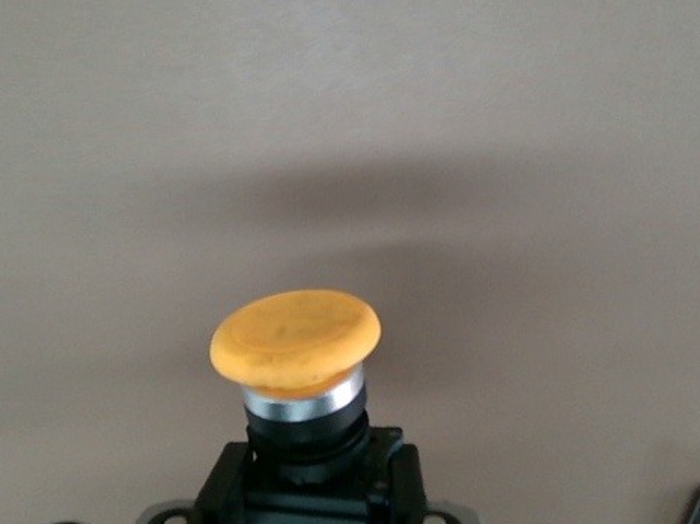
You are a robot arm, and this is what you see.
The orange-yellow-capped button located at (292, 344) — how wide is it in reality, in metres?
It's about 0.039 m across.
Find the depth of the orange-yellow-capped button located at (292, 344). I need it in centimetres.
Its depth is about 13.5 cm.
